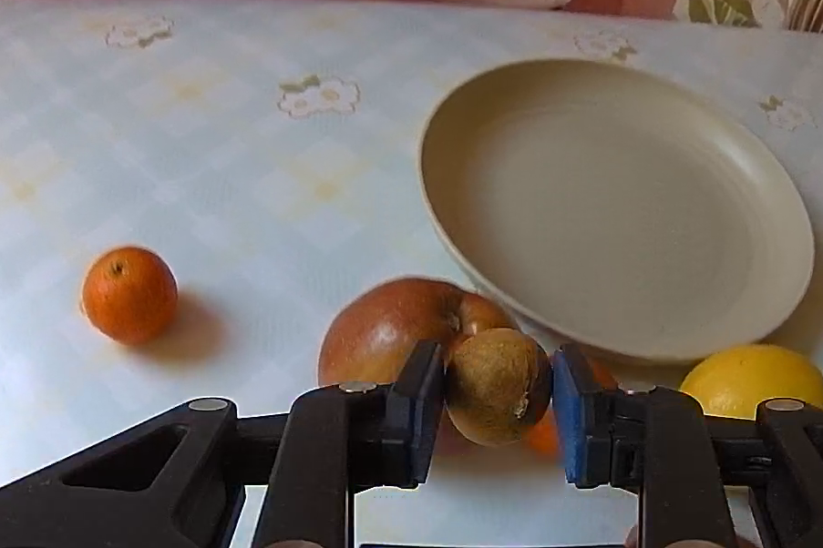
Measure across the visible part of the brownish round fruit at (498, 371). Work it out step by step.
True size ≈ 2.6 cm
Opposite edges: (498, 329), (498, 445)
Size in pixels = 445 - 329 = 116 px
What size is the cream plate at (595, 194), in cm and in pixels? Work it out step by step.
True size ≈ 19.5 cm
Opposite edges: (428, 120), (801, 297)
Size in pixels = √((801 - 428)² + (297 - 120)²) = 413 px
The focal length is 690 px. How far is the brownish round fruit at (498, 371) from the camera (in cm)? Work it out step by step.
Distance = focal length · true size / size in pixels = 690 · 2.6 / 116 = 15.5 cm
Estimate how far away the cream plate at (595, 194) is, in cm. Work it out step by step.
Distance = focal length · true size / size in pixels = 690 · 19.5 / 413 = 32.6 cm
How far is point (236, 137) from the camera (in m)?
0.33
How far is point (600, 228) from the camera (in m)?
0.33
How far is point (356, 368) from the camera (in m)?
0.20
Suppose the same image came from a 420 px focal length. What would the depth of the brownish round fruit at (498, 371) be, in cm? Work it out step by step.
Distance = focal length · true size / size in pixels = 420 · 2.6 / 116 = 9.4 cm
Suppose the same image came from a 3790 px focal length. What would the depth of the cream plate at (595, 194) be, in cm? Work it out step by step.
Distance = focal length · true size / size in pixels = 3790 · 19.5 / 413 = 178.9 cm
